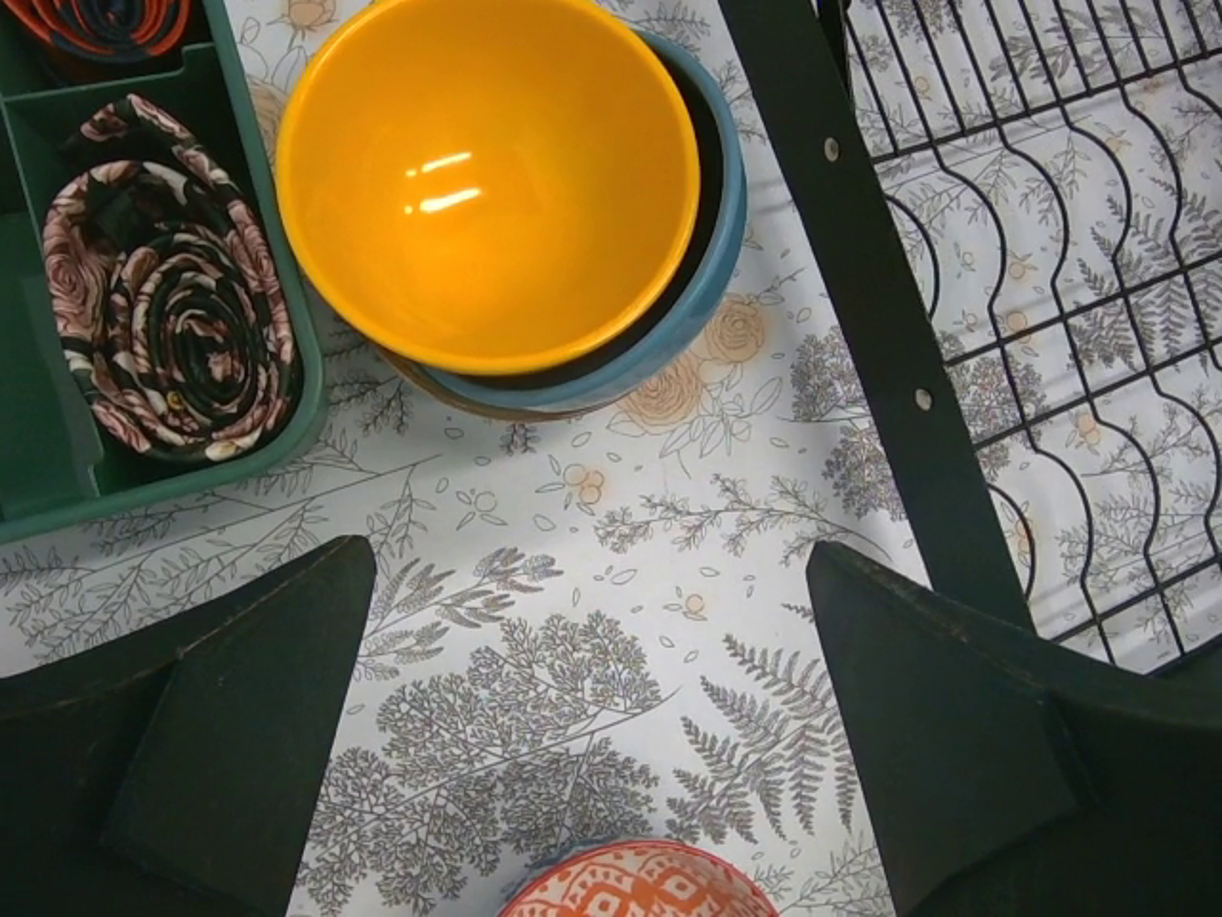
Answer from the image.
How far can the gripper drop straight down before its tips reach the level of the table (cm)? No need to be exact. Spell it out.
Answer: fifteen centimetres
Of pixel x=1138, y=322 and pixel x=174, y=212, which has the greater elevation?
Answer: pixel x=174, y=212
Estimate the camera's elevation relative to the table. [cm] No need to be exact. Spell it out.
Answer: twenty-nine centimetres
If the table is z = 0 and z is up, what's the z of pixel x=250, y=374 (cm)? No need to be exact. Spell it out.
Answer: four centimetres
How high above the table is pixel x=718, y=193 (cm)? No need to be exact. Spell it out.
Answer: eleven centimetres
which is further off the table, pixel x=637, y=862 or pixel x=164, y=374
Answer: pixel x=164, y=374
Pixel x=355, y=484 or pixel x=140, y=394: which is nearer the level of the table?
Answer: pixel x=355, y=484
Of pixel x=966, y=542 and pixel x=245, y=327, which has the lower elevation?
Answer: pixel x=245, y=327
